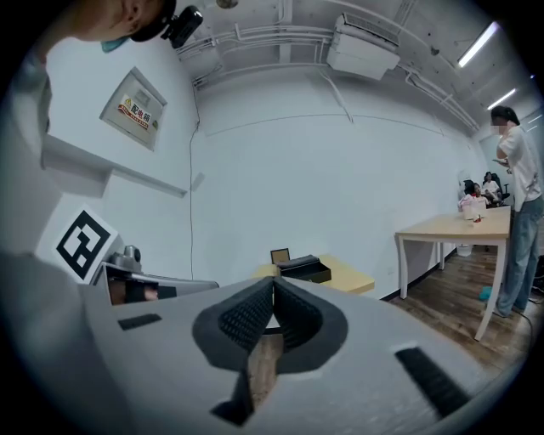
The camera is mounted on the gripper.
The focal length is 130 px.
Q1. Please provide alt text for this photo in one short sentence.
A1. A wide-angle gripper view of a white-walled room with tables and several people.

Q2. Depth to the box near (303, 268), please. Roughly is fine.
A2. Roughly 0.67 m

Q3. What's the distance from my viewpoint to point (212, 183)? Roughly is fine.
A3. Roughly 1.13 m

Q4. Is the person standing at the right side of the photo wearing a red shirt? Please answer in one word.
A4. No

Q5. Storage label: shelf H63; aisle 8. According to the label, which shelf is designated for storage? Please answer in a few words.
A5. Shelf H63

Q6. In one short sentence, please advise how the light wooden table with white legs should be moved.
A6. Clear its top first, then lift it from both ends rather than dragging it.

